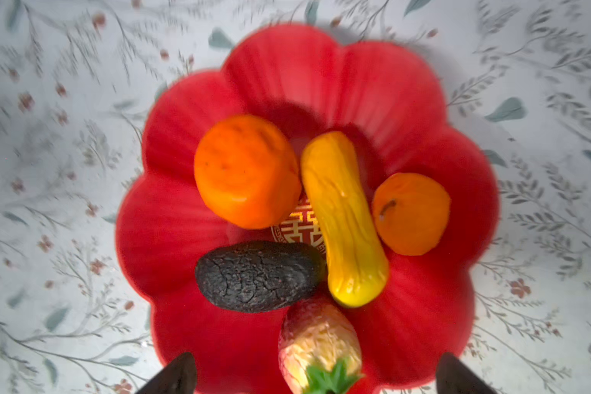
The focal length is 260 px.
> Report fingertip-to-scalloped red fruit bowl seen at (308, 75) range. A rough figure will do.
0.18 metres
